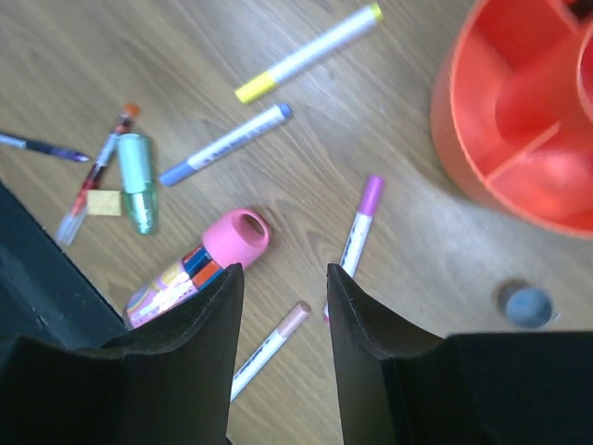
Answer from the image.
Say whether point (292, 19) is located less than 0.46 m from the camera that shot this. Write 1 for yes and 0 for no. 1
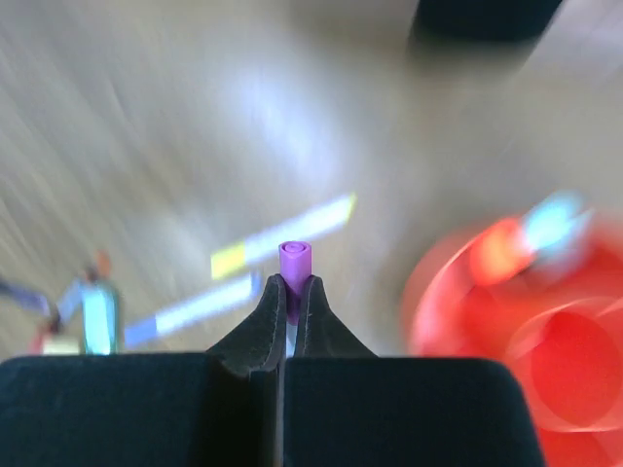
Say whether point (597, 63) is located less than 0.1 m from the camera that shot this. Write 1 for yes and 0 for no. 0
